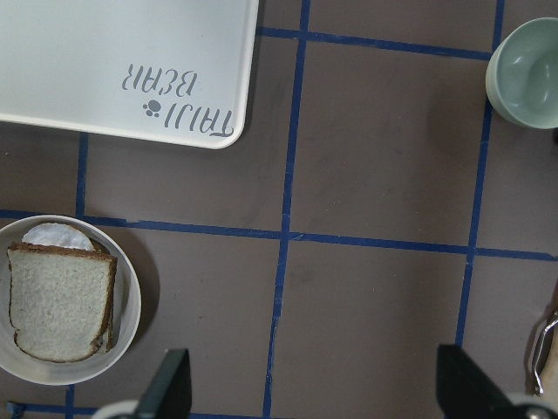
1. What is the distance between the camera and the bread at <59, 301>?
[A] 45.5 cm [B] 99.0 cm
A
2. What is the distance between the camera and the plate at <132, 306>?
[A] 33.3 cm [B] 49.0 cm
B
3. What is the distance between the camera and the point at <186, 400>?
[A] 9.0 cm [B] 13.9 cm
B
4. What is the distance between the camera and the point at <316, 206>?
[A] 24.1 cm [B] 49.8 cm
B
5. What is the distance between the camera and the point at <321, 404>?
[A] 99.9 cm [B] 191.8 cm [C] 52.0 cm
C
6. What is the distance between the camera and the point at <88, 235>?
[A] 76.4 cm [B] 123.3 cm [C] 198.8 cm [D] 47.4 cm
D
